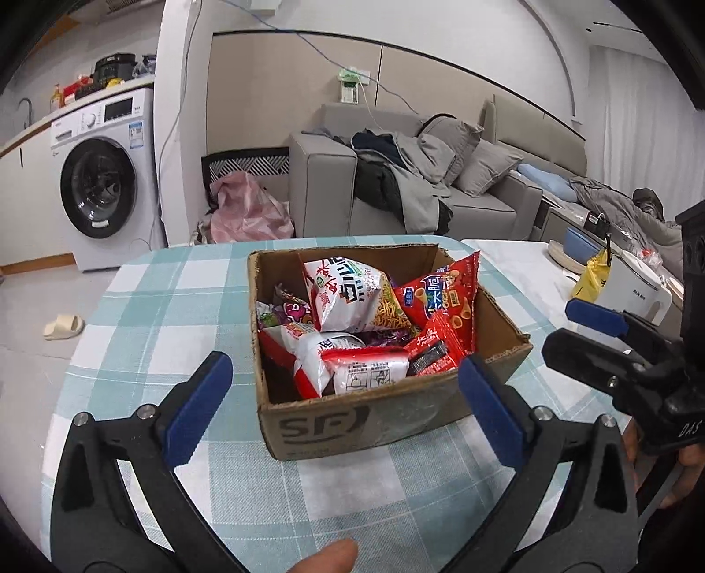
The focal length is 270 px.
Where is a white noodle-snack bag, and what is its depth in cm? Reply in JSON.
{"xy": [351, 297], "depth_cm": 25.0}
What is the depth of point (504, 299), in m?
0.495
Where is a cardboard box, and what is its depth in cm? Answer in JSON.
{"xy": [299, 428], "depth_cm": 16.4}
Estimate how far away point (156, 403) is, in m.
0.234
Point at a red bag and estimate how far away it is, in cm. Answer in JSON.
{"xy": [449, 287], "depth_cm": 26.8}
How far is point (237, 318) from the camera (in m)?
0.372
